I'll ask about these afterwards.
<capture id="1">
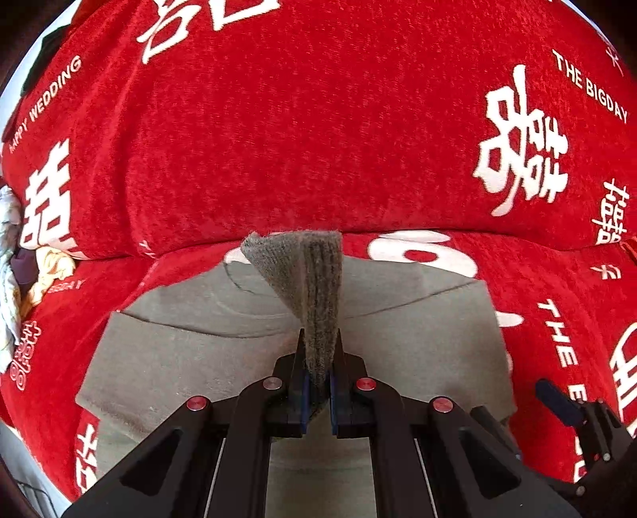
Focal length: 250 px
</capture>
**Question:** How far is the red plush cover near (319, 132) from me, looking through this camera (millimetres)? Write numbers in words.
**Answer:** two hundred sixteen millimetres

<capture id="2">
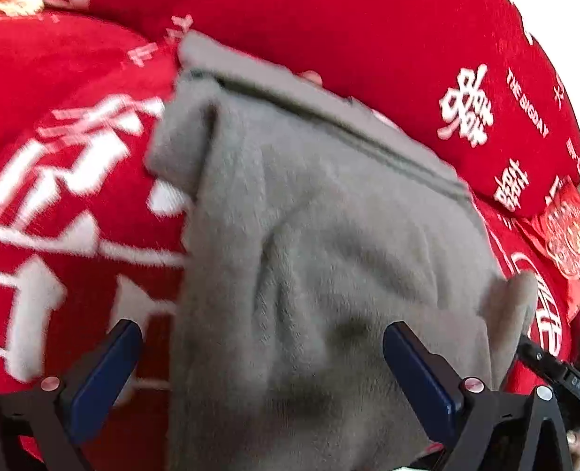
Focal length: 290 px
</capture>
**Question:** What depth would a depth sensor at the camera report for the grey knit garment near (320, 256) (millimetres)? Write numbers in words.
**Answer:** one hundred fifty-nine millimetres

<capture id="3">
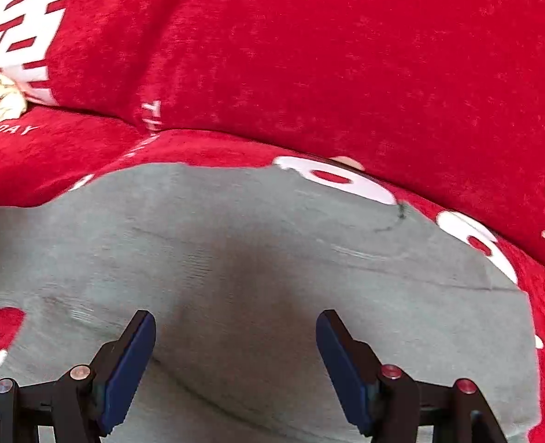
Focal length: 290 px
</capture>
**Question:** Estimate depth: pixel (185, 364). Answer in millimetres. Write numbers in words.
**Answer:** one hundred forty millimetres

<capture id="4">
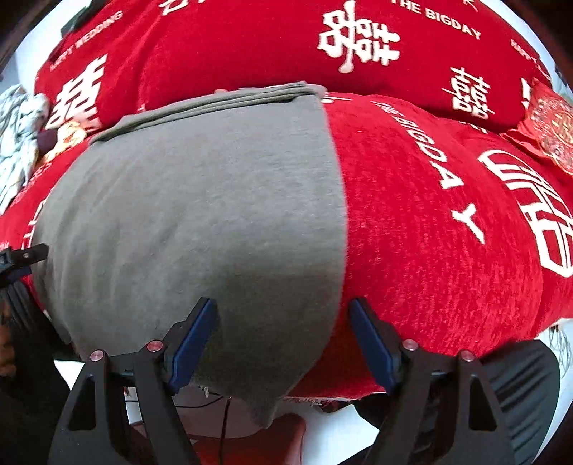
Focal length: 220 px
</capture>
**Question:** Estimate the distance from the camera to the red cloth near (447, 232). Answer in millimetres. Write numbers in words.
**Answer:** one hundred twenty-three millimetres

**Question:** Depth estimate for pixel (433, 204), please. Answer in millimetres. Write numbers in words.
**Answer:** one hundred thirty-three millimetres

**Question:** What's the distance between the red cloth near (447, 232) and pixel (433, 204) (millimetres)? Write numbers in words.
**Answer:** twenty-four millimetres

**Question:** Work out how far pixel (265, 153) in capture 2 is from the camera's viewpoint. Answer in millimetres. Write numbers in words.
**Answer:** one hundred eighty-six millimetres

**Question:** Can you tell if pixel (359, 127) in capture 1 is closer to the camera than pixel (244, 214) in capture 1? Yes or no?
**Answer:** yes

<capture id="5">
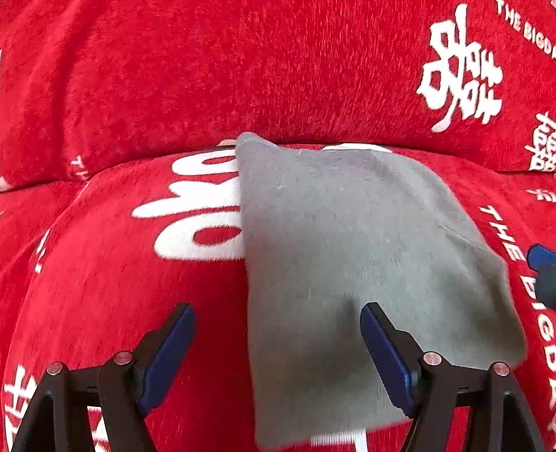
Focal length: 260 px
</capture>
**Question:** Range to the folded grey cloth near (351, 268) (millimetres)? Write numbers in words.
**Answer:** one hundred fifty-four millimetres

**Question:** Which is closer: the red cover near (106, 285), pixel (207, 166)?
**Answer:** the red cover near (106, 285)

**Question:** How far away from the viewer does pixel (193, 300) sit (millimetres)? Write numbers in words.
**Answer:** one hundred ninety-one millimetres

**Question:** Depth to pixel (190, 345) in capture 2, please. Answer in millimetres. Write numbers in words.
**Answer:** one hundred five millimetres

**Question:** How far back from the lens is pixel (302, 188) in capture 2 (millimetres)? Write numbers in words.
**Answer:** one hundred eighty-four millimetres

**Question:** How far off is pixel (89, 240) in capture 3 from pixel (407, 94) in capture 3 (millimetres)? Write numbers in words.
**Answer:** two hundred ninety-eight millimetres

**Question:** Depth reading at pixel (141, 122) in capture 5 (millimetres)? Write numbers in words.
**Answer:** two hundred seventy-eight millimetres

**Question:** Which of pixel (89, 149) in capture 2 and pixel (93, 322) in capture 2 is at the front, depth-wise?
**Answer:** pixel (93, 322) in capture 2

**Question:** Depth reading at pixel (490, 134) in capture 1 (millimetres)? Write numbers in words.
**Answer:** one hundred ninety-four millimetres

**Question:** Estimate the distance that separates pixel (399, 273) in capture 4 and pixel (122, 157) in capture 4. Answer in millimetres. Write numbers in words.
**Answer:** two hundred ninety-seven millimetres

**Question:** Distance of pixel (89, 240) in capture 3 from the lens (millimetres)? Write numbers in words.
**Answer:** one hundred eighty-five millimetres

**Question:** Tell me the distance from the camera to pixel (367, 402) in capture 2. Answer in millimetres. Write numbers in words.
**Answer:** one hundred sixteen millimetres

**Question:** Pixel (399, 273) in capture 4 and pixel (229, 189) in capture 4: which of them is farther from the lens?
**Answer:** pixel (229, 189) in capture 4

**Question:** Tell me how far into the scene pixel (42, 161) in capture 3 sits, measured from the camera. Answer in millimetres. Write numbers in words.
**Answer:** two hundred sixty-nine millimetres

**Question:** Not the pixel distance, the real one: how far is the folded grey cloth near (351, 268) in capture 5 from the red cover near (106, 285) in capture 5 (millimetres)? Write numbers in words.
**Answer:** two hundred nine millimetres

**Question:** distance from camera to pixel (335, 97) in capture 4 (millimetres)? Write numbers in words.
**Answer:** three hundred thirty-five millimetres

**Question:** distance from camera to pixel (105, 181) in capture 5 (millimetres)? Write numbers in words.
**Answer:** two hundred ninety-eight millimetres

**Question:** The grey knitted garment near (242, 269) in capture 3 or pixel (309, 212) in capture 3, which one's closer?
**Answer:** the grey knitted garment near (242, 269) in capture 3

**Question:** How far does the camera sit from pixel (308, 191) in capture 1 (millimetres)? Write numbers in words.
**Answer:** two hundred sixty-one millimetres

